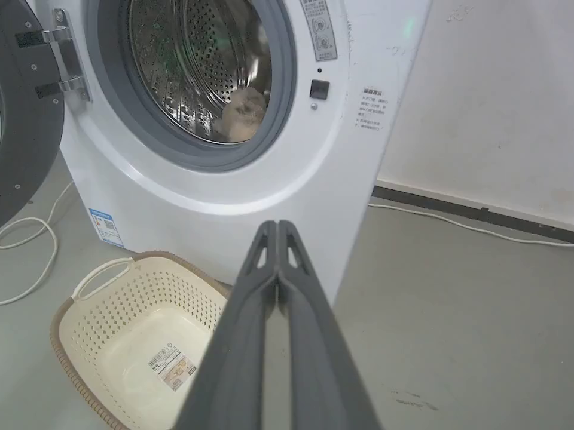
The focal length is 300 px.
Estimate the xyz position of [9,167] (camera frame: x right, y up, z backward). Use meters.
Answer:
(-0.427, 0.073, -0.414)

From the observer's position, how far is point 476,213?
0.961 meters

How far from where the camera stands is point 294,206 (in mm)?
470

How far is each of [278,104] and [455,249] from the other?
2.418 feet

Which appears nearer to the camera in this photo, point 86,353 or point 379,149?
point 379,149

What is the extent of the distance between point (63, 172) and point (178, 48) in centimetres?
66.9

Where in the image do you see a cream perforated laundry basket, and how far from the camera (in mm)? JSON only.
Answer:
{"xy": [86, 322], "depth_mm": 502}

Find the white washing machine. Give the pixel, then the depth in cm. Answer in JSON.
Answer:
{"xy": [224, 203], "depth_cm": 53.6}

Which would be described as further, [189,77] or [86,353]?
[189,77]

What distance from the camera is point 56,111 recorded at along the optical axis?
1.478ft

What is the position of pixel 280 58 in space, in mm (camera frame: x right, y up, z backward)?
(-8, 194, -359)

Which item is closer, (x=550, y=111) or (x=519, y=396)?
(x=519, y=396)

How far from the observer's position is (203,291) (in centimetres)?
55.4

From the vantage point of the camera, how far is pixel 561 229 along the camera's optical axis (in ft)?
2.990

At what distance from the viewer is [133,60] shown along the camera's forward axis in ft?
1.629

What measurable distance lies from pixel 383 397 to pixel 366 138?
0.479 meters

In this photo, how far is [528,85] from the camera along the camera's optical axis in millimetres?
732

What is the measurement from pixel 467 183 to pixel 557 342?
1.532ft

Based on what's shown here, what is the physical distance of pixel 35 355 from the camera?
1.755 feet
